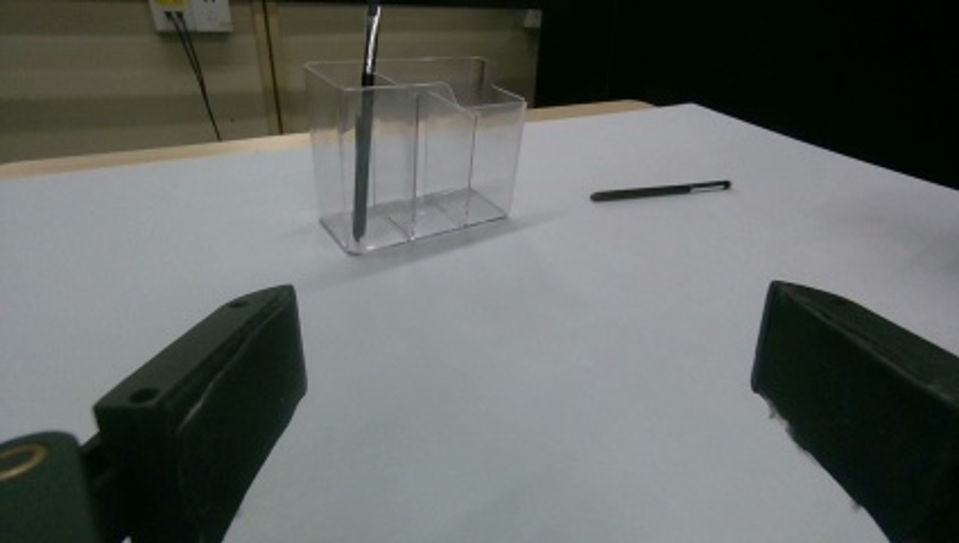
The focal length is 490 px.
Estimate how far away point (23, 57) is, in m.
1.037
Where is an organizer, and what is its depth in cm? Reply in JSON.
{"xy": [428, 127], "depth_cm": 28.2}
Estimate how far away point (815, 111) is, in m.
0.989
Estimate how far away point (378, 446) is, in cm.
19.3
